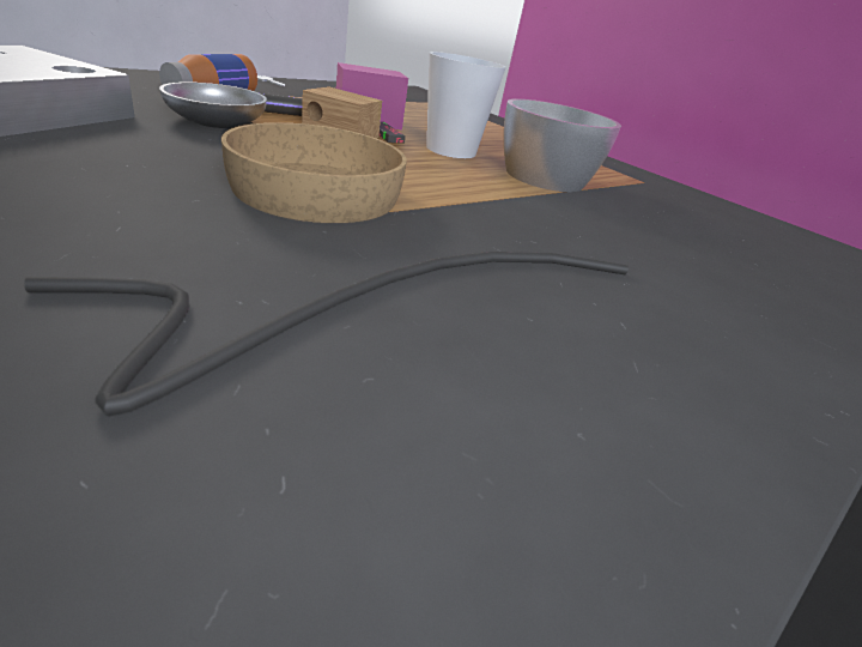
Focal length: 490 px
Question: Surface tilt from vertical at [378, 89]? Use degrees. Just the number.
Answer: 0

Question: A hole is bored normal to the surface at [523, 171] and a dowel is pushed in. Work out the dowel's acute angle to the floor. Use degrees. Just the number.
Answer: 22

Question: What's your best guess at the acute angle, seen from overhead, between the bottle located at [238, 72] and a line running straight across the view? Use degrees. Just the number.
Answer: 67

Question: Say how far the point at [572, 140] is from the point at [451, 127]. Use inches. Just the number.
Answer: 5

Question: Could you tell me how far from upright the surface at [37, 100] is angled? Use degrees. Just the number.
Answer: 0

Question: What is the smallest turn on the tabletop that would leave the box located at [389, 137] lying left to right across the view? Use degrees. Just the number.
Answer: 62

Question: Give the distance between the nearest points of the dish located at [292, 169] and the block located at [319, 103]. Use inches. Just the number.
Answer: 3

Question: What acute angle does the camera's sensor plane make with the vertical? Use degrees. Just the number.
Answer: 33

